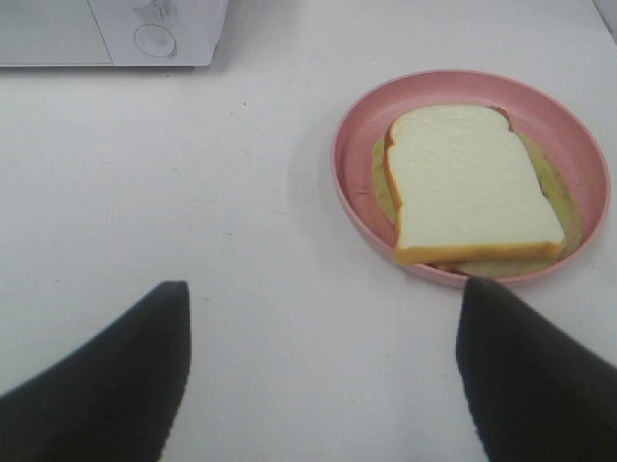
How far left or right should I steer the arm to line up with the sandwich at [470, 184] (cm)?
Right by 11 cm.

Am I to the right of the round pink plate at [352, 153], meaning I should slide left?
No.

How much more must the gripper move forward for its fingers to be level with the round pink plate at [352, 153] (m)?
0.33 m.

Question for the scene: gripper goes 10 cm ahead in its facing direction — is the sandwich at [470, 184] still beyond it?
Yes.

